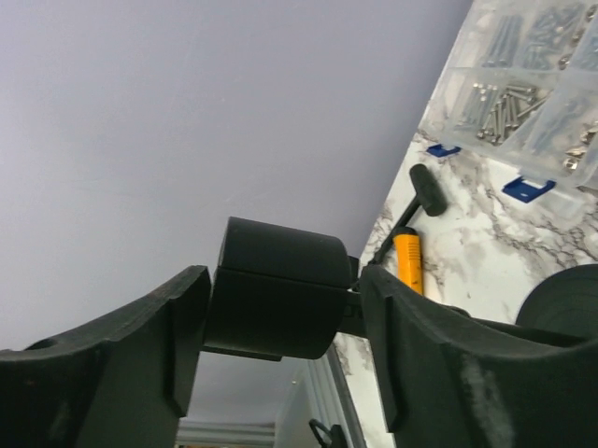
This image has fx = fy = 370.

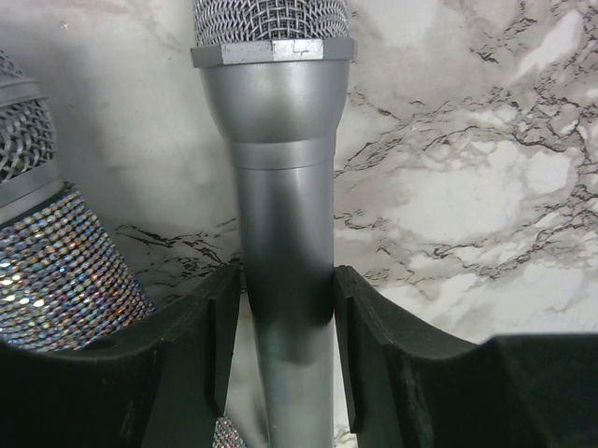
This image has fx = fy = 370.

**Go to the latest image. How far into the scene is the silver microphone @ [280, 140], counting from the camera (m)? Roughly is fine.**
Roughly 0.10 meters.

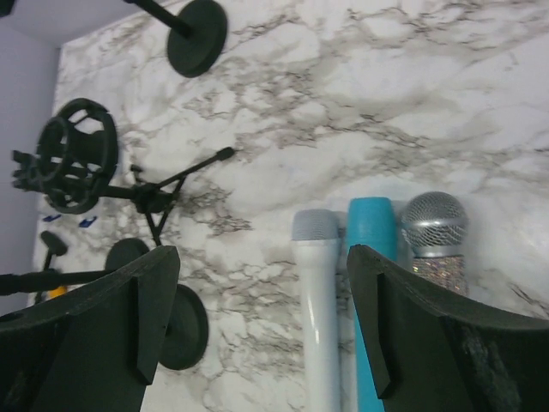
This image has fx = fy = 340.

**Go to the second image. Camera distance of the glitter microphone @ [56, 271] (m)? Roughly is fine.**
Roughly 0.09 meters from the viewpoint.

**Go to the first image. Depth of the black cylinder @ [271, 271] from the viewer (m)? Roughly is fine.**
Roughly 0.11 meters from the viewpoint.

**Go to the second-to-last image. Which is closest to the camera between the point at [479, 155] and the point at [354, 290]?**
I'd say the point at [354, 290].

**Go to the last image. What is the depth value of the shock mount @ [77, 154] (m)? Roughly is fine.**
0.25 meters.

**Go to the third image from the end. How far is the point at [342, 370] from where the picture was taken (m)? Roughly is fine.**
The depth is 0.54 meters.

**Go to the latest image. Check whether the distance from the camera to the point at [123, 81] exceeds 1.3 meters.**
no

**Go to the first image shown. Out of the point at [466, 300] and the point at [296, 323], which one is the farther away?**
The point at [466, 300], by depth.

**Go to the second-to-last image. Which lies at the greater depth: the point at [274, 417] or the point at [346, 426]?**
My answer is the point at [346, 426].

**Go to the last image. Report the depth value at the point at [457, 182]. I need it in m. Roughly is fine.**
About 0.29 meters.

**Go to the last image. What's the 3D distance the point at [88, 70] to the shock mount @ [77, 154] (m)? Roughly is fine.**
Around 0.49 meters, point to point.

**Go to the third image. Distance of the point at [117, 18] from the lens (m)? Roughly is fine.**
Looks like 0.60 meters.

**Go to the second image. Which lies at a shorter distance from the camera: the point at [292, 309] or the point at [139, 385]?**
It looks like the point at [139, 385] is nearer.

